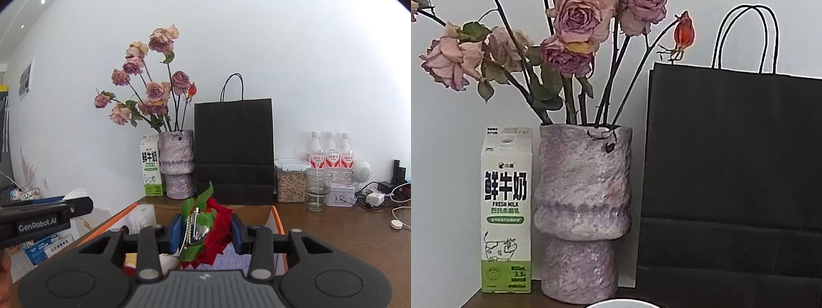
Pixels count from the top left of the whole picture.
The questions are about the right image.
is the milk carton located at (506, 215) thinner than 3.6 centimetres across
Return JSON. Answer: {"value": false}
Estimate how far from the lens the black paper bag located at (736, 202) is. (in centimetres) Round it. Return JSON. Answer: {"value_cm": 61}
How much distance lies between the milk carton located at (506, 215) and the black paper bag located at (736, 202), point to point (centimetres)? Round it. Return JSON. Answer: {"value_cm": 31}
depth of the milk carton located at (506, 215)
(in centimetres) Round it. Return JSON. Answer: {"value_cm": 66}
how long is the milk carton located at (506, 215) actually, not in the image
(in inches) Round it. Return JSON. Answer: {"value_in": 9}
